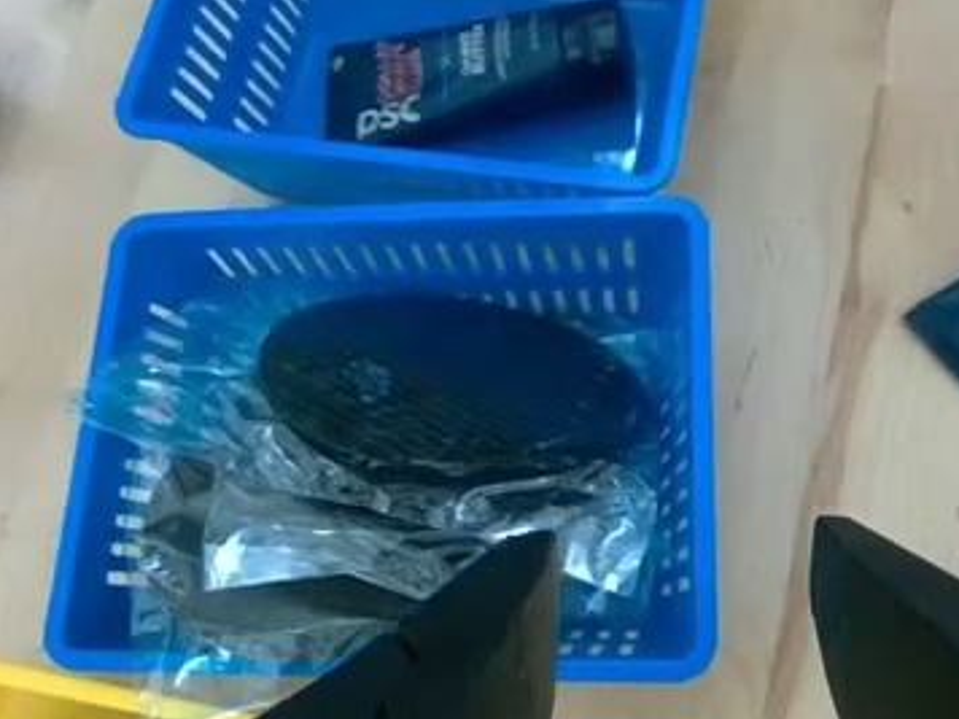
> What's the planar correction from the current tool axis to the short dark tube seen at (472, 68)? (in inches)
Move 2.0 in to the left and 2.3 in up.
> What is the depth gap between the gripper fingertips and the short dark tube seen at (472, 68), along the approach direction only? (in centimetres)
19.0 cm along the approach axis.
